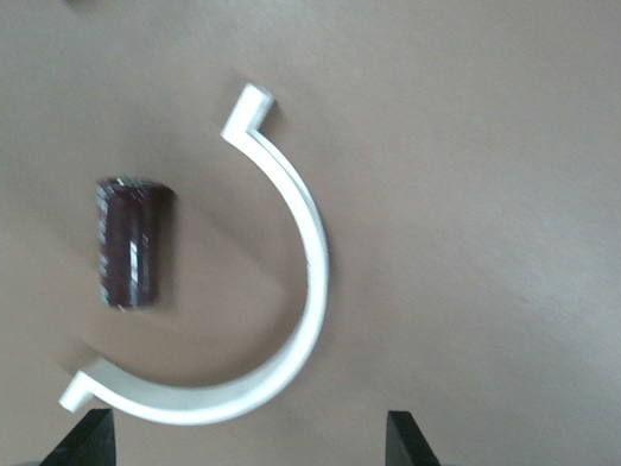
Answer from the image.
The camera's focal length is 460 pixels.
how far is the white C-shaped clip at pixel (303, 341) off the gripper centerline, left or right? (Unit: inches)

0.9 to the right

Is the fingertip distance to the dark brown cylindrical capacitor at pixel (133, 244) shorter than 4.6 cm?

no

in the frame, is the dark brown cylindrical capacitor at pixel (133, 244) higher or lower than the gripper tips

higher

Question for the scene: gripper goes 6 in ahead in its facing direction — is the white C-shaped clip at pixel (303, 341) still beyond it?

no

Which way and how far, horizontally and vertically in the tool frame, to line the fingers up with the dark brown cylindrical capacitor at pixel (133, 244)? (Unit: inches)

2.4 to the left / 2.6 up

